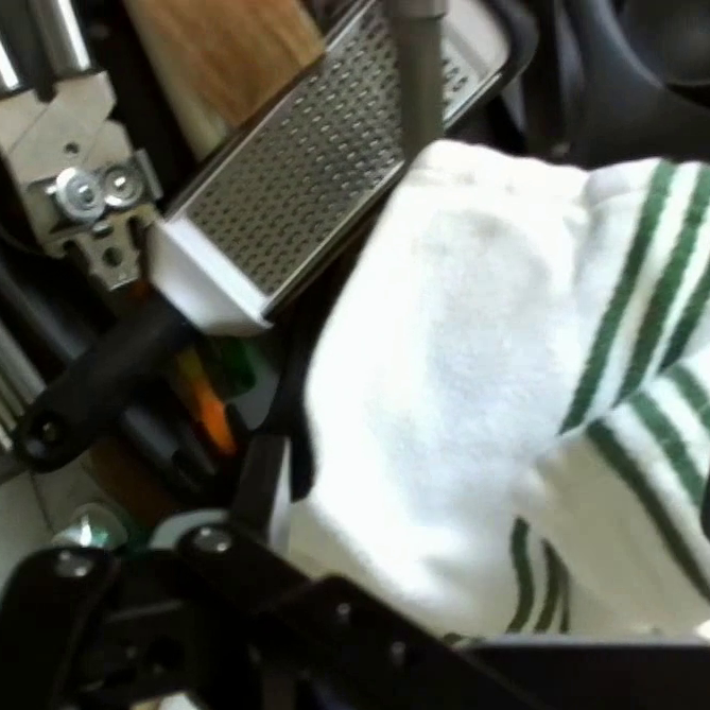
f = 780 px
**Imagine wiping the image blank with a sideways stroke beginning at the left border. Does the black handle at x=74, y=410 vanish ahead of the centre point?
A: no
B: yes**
B

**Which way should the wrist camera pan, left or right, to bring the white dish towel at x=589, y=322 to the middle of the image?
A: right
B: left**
A

